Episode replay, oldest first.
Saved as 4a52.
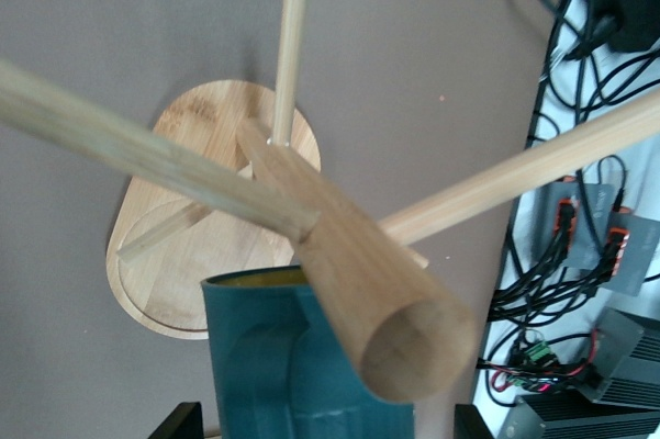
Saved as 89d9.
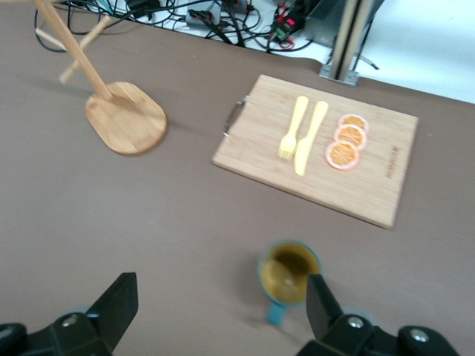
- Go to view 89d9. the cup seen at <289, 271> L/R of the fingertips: right
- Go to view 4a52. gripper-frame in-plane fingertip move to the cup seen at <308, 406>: 0.2 centimeters to the left, then 3.0 centimeters up
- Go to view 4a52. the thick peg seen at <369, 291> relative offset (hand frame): 1.3 centimeters to the right, then 6.5 centimeters up, then 7.7 centimeters back
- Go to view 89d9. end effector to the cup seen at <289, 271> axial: 24.8 centimeters
